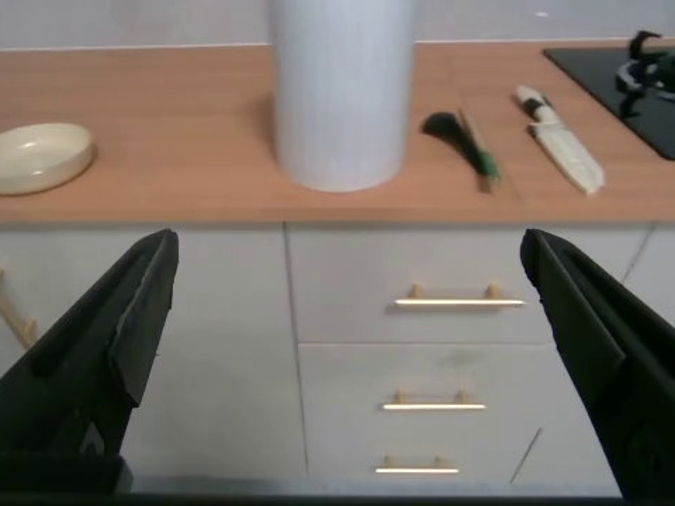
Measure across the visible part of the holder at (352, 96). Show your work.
Actual span ≈ 13.1 cm
Endpoints: (274, 96), (409, 96)
Span in pixels = 409 - 274 = 135 px
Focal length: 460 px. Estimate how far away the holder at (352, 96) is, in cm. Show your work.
Depth = focal length * actual span / span in pixels = 460 * 13.1 / 135 = 44.6 cm
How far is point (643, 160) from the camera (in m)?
0.524
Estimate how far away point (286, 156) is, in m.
0.487
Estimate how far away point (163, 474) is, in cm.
100.0
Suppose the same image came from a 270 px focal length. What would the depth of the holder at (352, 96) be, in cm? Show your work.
Depth = focal length * actual span / span in pixels = 270 * 13.1 / 135 = 26.2 cm
